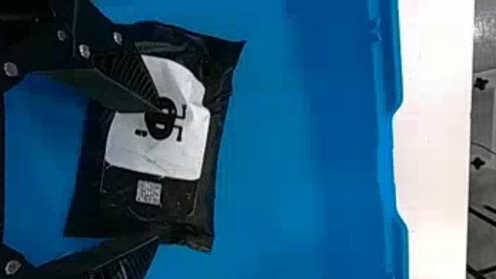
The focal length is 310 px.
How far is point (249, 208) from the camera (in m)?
0.249
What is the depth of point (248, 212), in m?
0.249
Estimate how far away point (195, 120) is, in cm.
18.5
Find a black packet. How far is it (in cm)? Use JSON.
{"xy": [140, 191], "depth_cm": 18.7}
